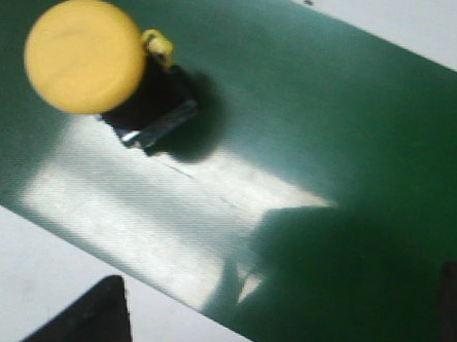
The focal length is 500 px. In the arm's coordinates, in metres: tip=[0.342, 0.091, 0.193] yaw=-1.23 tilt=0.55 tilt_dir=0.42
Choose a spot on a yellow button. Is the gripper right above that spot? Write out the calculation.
Yellow button: at (85, 58)
Going straight down, the gripper lands at: (297, 289)
Error right in the image ≈ -0.062 m
Error up in the image ≈ 0.075 m
Image right, in the arm's axes = (cos(yaw), sin(yaw)) = (cos(-1.23), sin(-1.23)) = (0.334, -0.942)
Image up, in the arm's axes = (-sin(yaw), cos(yaw)) = (0.942, 0.334)
Move = error right · image right + error up · image up = -0.062 · (0.334, -0.942) + 0.075 · (0.942, 0.334) = (0.050, 0.083) m
Goal = tip + move = (0.342, 0.091) + (0.050, 0.083) = (0.392, 0.174) m
Length of the move = √(0.050² + 0.083²) = 0.097 m
Lined up (within 0.02 m)? 0.097 ≥ 0.02, so no
